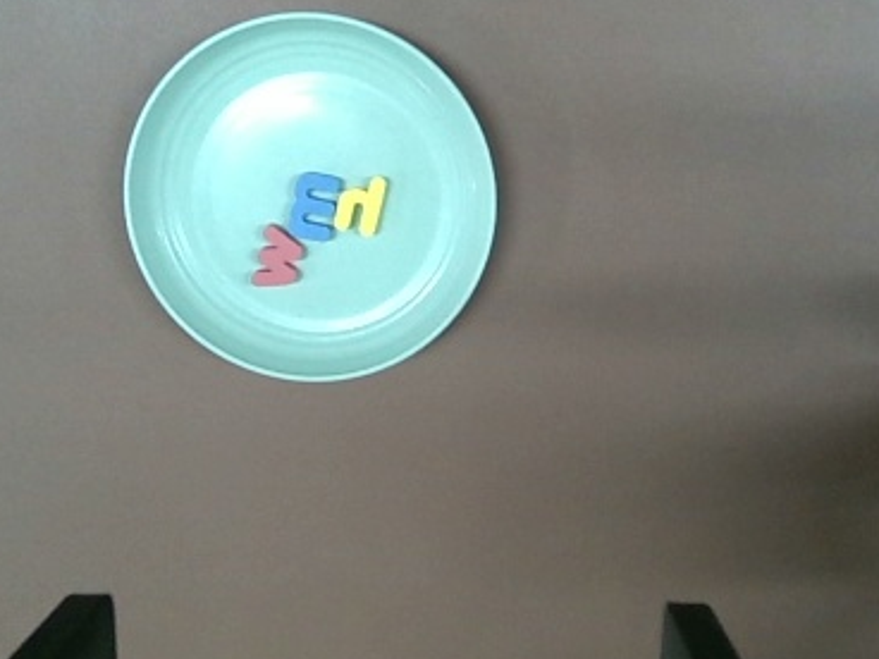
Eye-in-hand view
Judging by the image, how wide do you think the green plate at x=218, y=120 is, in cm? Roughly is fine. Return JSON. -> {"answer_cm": 20}
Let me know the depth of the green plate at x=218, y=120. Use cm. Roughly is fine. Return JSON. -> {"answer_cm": 50}
